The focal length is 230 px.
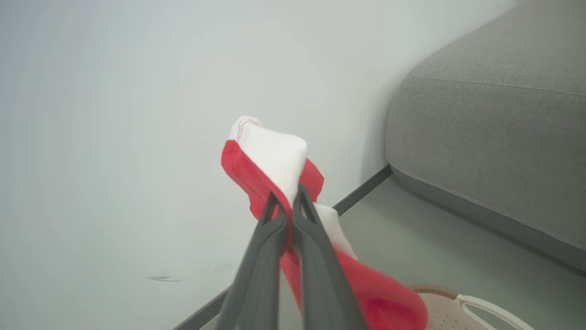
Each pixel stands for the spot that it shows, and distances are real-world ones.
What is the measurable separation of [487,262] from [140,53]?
25.97 inches

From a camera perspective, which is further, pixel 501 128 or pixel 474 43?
pixel 474 43

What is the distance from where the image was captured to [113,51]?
22.7 cm

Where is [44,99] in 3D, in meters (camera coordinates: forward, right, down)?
(0.209, -0.247, -0.059)

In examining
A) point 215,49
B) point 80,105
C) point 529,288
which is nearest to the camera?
point 80,105

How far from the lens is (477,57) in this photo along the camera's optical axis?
0.377 meters

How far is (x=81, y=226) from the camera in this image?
0.268 meters

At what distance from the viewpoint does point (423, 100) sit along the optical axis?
419 millimetres

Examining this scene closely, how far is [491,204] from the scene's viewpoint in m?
0.395

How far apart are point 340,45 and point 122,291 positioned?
1.747ft

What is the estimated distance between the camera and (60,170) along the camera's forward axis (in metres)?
0.237

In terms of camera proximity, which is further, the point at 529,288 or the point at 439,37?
the point at 439,37

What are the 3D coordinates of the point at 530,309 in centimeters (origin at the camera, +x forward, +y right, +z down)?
(34.8, 39.8, 25.2)

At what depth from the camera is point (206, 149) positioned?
32.7cm

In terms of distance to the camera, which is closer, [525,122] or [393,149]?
[525,122]

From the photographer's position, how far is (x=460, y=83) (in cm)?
36.9

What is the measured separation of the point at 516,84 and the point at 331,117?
0.286 metres

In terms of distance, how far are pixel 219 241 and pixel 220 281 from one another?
10.3cm

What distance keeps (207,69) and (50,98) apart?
16.2cm

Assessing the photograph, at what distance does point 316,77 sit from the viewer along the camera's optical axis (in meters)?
0.390

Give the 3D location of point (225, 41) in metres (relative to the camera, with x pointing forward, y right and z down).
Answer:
(0.286, -0.088, -0.152)

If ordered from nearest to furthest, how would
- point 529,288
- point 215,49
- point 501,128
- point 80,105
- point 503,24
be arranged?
point 80,105 < point 215,49 < point 501,128 < point 529,288 < point 503,24

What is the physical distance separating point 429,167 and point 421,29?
0.316 meters
